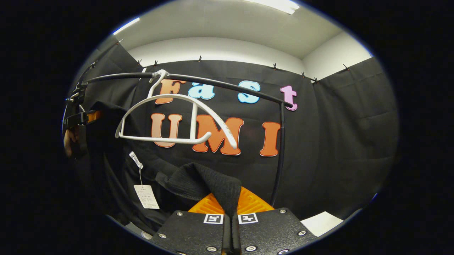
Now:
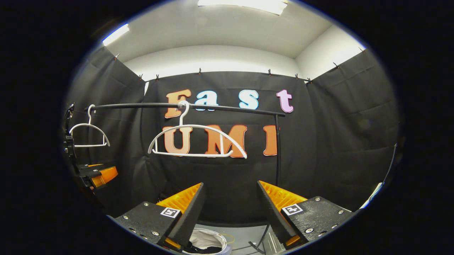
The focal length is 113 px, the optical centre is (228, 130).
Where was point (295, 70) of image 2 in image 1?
[301, 70]
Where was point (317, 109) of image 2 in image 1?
[323, 110]
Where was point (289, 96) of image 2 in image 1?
[294, 93]
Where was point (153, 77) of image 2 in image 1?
[151, 63]
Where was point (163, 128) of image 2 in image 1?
[152, 115]
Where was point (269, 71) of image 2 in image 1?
[274, 65]
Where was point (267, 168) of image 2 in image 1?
[263, 170]
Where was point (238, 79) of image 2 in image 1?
[239, 70]
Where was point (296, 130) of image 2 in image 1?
[299, 130]
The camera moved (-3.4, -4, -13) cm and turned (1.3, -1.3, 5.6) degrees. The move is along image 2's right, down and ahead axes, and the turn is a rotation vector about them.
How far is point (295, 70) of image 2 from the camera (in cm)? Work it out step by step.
Same point in image 1: (301, 70)
Lens distortion: too large to triangulate
Depth by eye ≈ 164.9 cm
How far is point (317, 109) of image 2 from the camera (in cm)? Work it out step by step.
Same point in image 1: (323, 110)
Lens distortion: too large to triangulate
Depth by eye ≈ 95.1 cm
